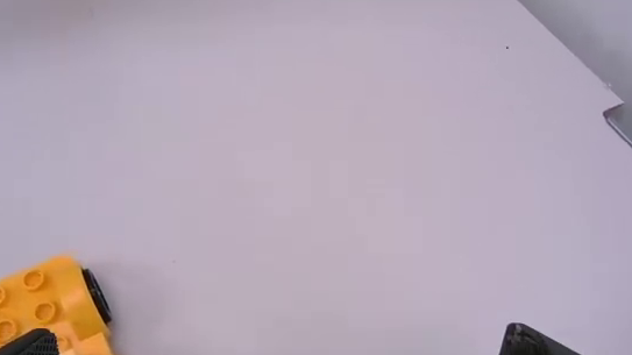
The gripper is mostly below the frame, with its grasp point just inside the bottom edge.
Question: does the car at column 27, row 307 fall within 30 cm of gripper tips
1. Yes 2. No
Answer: 1

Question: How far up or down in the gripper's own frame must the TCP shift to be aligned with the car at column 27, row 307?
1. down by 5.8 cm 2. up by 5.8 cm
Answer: 1

